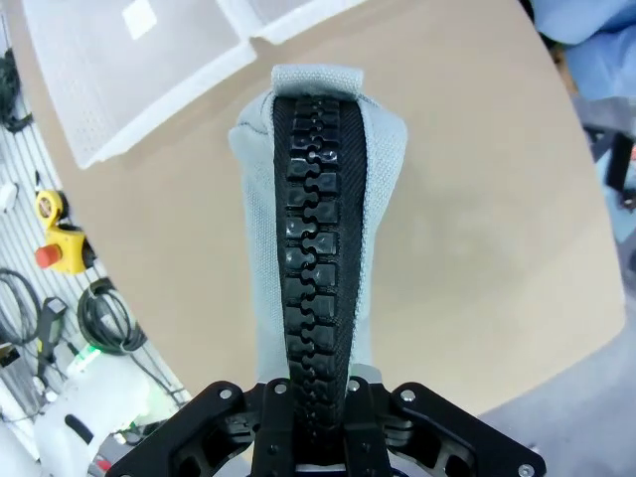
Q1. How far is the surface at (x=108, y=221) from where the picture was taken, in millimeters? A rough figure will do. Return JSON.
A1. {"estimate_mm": 400}

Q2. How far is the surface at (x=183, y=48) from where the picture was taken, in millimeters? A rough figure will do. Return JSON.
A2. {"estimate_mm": 334}

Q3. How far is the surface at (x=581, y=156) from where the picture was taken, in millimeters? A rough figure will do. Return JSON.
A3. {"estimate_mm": 320}

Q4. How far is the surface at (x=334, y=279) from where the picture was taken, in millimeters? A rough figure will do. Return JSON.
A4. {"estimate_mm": 90}

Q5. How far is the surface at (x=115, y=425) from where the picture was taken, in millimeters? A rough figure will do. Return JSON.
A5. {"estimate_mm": 513}

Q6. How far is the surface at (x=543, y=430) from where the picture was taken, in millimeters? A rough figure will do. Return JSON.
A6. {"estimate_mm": 1429}

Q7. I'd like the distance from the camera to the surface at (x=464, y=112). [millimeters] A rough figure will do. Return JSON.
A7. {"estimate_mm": 327}

